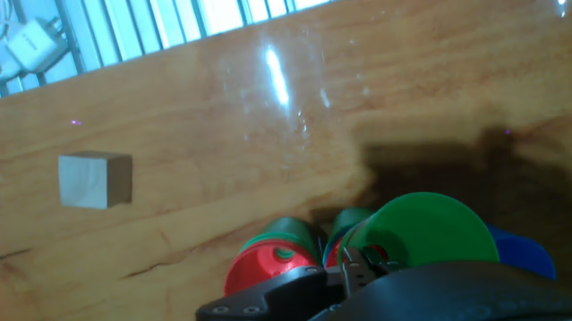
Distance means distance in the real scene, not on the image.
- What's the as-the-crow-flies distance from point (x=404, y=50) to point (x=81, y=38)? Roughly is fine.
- approx. 33 centimetres
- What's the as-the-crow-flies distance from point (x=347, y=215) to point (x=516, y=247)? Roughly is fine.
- approx. 14 centimetres
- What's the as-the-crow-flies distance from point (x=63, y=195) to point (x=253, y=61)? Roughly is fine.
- approx. 22 centimetres
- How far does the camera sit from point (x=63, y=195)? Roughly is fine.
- approx. 39 centimetres
